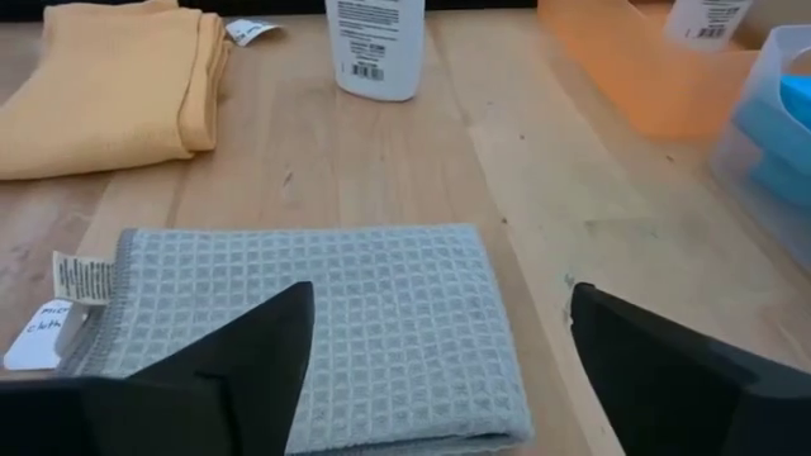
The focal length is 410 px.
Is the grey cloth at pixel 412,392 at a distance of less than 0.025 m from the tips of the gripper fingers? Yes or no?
No.

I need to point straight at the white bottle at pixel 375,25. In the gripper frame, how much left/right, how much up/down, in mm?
33 mm to the left; 89 mm up.

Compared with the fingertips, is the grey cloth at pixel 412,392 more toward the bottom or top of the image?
Bottom.

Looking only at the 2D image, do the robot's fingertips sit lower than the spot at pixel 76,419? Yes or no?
No.

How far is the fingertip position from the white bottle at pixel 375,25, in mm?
234 mm.

